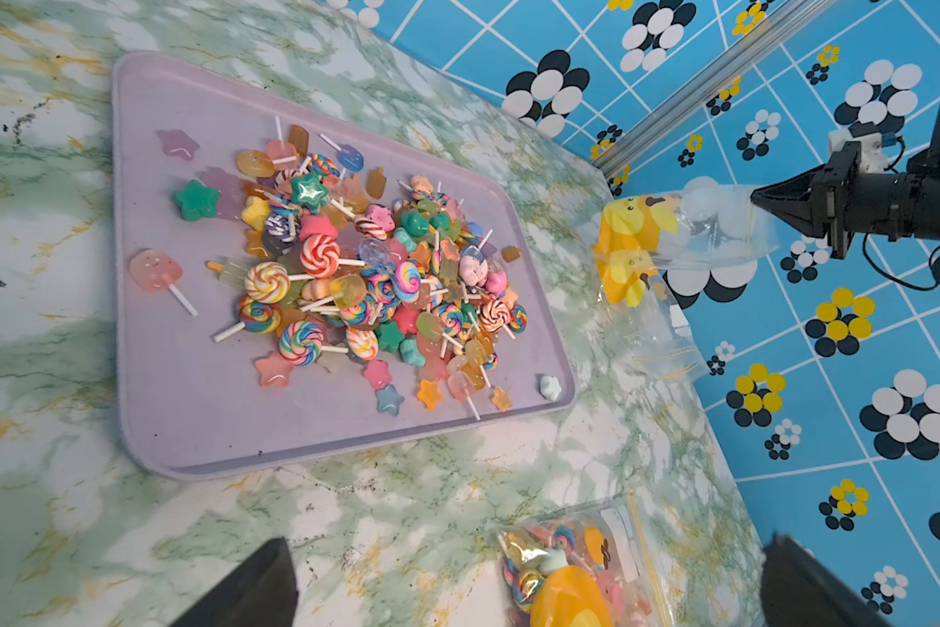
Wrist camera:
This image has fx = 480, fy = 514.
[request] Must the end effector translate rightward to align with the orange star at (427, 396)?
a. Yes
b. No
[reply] b
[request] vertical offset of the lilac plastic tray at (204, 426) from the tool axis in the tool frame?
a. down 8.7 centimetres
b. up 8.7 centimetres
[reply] a
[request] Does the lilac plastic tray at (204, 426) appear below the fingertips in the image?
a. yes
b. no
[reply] b
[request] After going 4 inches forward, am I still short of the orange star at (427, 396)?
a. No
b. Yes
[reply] b
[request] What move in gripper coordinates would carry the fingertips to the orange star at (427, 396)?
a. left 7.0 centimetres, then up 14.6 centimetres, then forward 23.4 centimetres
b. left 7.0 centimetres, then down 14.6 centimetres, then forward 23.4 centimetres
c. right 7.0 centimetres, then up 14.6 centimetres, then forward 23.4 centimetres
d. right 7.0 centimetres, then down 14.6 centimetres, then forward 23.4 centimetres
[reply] b
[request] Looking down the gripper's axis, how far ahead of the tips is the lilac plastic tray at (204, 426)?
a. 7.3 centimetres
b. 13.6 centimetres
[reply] b
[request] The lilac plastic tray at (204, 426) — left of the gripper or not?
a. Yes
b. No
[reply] a
